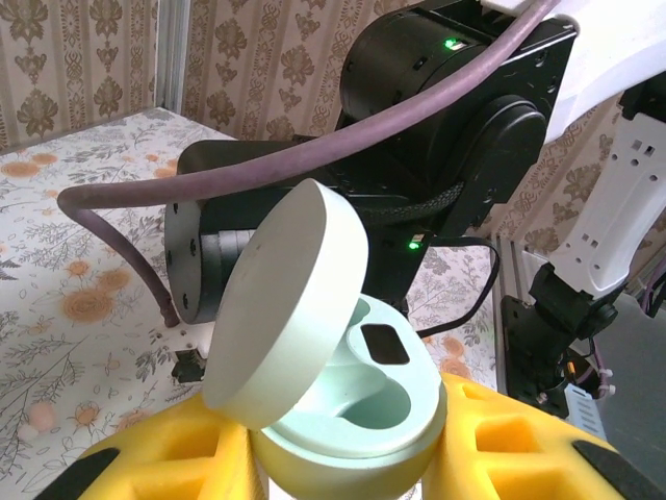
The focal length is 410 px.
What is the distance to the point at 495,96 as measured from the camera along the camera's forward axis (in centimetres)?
14.5

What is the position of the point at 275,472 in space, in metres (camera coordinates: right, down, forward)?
(-0.011, 0.038, 0.070)

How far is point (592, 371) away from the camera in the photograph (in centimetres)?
53.8

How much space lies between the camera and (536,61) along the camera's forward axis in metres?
0.14

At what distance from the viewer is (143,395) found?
0.34 m

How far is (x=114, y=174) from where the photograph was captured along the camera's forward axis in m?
0.58

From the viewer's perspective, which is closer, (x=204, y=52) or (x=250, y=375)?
(x=250, y=375)

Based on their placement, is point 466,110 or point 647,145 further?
point 647,145

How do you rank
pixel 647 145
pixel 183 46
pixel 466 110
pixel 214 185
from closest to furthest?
pixel 214 185, pixel 466 110, pixel 647 145, pixel 183 46

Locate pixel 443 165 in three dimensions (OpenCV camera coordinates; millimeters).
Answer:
(40, -32, 152)

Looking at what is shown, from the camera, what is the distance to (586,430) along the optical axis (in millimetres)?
459

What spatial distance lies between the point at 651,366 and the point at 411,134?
66.8 cm

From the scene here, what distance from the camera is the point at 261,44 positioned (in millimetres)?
760

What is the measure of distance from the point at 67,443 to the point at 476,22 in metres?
0.37

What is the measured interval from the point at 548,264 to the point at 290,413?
49.3 centimetres

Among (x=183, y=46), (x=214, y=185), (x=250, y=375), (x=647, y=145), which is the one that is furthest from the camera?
(x=183, y=46)

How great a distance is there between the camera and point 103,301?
40.3cm

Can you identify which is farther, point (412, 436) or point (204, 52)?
point (204, 52)

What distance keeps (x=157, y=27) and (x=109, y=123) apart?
8.85 inches

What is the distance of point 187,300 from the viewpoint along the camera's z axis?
0.15m

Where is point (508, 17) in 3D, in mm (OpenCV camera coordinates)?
(70, -95, 164)

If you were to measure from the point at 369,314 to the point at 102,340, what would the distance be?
360mm

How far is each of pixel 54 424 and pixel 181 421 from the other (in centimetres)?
31.4
